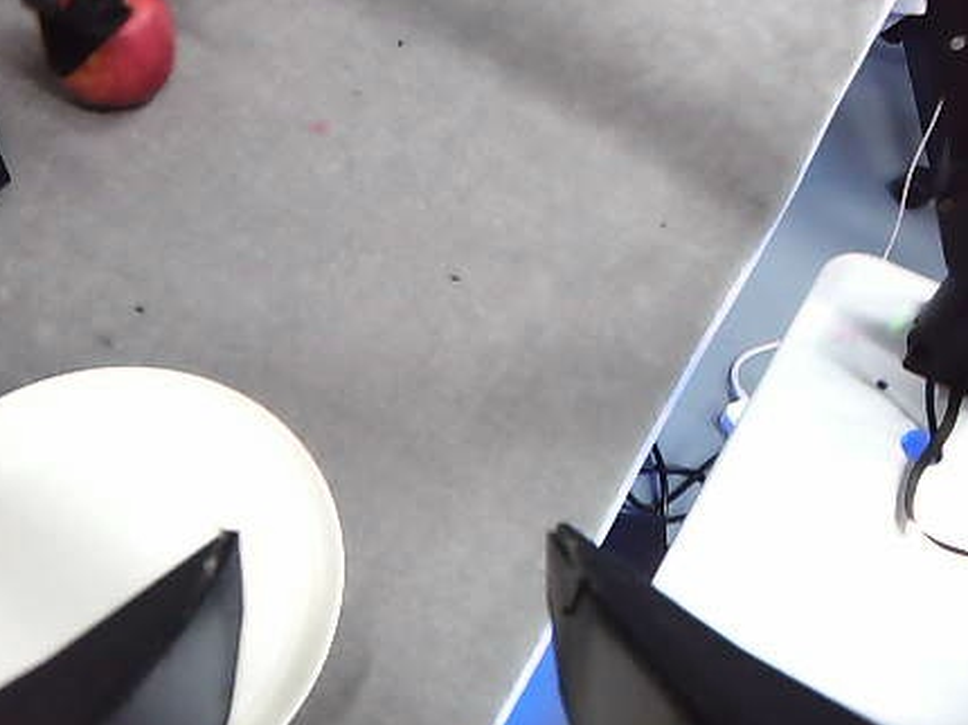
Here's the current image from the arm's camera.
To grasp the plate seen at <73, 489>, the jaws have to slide left.
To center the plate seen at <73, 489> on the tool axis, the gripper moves 148 millimetres to the left and 150 millimetres down.
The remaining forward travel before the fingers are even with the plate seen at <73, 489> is 301 millimetres.
